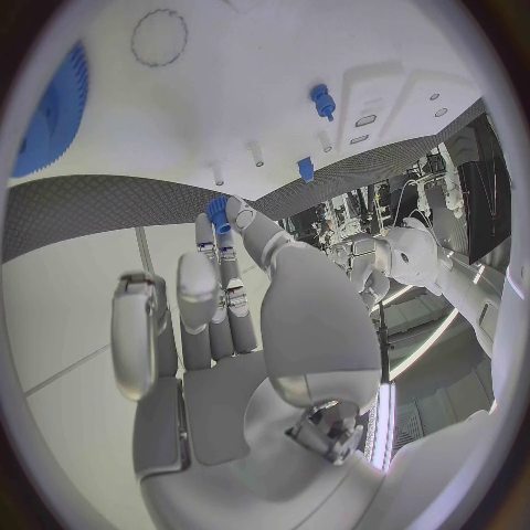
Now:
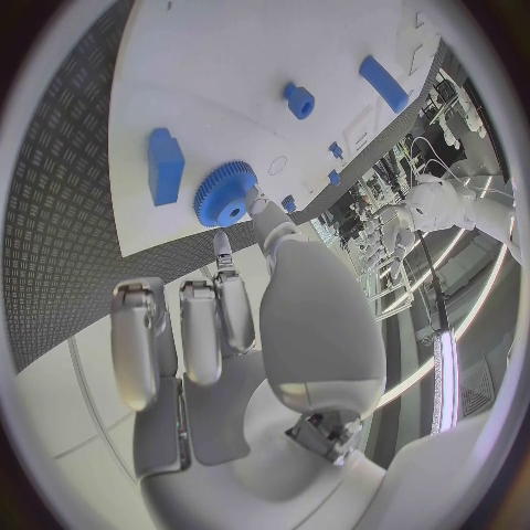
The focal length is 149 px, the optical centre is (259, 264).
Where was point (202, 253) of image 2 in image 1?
[71, 216]
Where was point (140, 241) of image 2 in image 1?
out of view
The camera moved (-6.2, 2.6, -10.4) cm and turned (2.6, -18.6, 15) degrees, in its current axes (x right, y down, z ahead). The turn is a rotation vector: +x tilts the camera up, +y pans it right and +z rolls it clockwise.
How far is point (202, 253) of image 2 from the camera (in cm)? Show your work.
In image 1: (71, 216)
Lens distortion: too large to triangulate
Depth ≈ 22.9 cm
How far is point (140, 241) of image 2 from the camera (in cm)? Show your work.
In image 1: out of view, so can't triangulate
Depth ≈ 10.5 cm
